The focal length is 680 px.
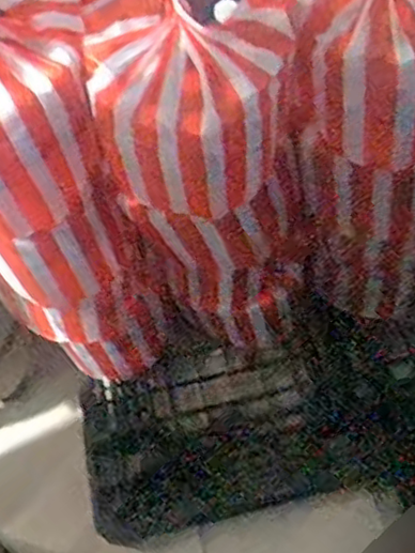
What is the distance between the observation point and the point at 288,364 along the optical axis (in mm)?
1386

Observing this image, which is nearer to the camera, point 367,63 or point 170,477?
point 367,63

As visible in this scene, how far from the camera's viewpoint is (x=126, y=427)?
1.469 meters

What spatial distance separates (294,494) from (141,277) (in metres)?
0.540

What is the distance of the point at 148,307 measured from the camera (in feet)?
4.469

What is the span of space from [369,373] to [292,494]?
0.304 meters

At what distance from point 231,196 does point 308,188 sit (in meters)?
0.220

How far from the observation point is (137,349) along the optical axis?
1389 mm

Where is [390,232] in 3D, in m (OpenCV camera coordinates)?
(0.292, -0.071, 1.087)

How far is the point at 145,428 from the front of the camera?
4.823 feet

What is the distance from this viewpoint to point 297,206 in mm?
1135

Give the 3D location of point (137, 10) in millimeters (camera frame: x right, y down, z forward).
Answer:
(-88, -336, 830)

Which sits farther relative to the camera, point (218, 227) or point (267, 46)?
point (218, 227)

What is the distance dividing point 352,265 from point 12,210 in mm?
597

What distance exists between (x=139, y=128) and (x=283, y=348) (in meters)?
0.677

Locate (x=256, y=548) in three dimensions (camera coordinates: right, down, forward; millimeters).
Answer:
(98, 546, 1441)

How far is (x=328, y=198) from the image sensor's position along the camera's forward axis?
1094 mm

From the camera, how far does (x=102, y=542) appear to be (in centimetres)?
142.5

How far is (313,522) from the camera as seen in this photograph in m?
1.421

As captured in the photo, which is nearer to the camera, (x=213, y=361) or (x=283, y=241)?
(x=283, y=241)

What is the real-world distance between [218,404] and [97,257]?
52.1cm

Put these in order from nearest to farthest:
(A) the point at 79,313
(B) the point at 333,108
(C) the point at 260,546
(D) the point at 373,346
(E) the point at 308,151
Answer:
1. (B) the point at 333,108
2. (E) the point at 308,151
3. (A) the point at 79,313
4. (D) the point at 373,346
5. (C) the point at 260,546

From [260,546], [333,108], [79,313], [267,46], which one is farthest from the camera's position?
[260,546]
